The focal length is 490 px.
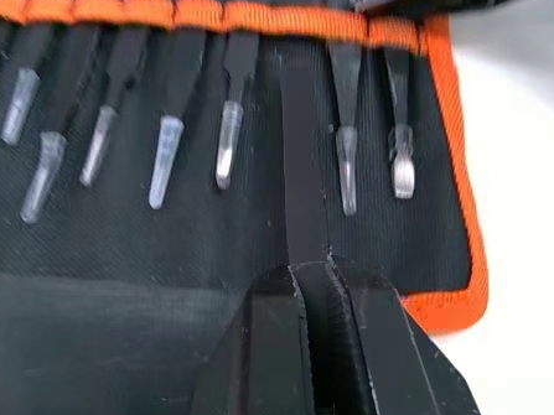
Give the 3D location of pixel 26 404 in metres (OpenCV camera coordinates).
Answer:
(-0.059, 0.046, 0.111)

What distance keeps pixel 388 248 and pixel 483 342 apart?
0.116ft

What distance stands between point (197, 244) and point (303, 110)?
50 millimetres

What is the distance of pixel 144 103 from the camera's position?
5.86 inches

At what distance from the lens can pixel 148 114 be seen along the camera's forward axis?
5.81 inches

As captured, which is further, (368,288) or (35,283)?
(35,283)

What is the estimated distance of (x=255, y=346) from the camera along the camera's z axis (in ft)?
0.215

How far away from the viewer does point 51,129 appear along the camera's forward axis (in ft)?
0.462

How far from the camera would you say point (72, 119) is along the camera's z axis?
146 mm

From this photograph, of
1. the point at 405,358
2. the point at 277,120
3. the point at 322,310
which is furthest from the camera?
the point at 277,120

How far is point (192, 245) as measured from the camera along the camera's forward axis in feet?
0.433

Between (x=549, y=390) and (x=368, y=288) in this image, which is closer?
(x=368, y=288)

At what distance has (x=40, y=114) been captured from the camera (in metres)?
0.144

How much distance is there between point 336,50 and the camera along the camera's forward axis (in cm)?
15.9

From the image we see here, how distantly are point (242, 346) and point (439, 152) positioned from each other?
10.4cm

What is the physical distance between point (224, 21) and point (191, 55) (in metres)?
0.017

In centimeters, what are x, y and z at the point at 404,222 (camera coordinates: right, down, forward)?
(3.7, 0.4, 14.1)

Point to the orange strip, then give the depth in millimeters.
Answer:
(184,15), 159 millimeters
